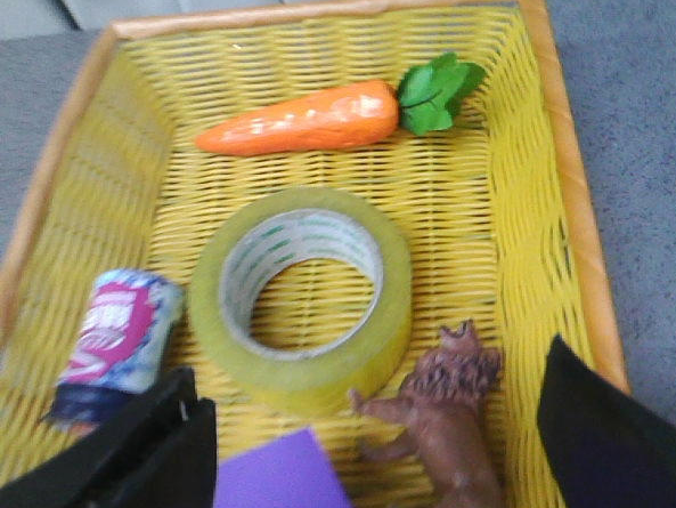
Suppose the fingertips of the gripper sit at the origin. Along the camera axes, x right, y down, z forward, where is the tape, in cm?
(-3.5, -4.6, 18.8)
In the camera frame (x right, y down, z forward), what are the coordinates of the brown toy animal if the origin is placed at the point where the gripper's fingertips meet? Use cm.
(3.2, 3.7, 13.8)
